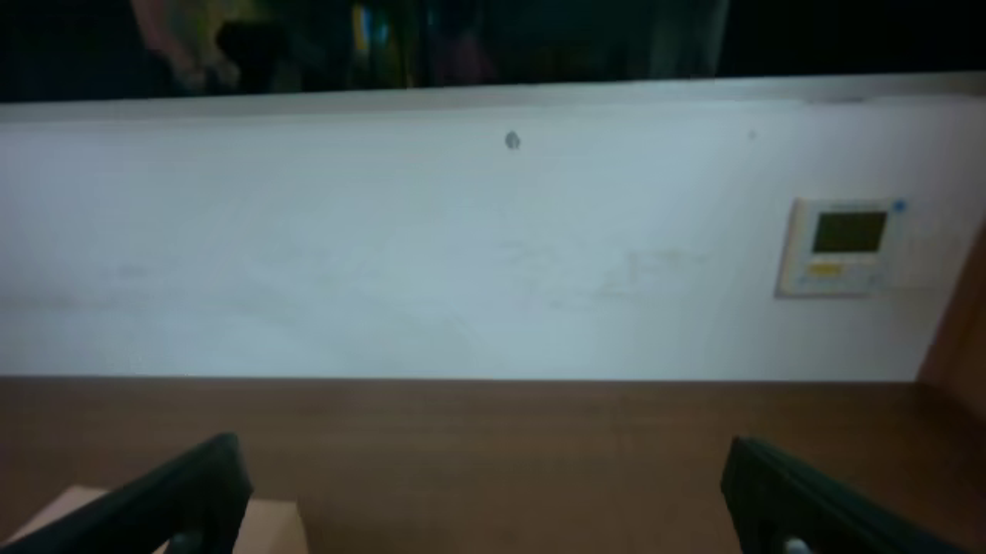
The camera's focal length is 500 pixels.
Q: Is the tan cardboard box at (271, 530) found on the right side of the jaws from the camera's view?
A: no
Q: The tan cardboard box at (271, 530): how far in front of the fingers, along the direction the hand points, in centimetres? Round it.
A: 18
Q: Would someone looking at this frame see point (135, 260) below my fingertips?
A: no
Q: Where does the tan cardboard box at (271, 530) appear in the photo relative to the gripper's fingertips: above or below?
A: below
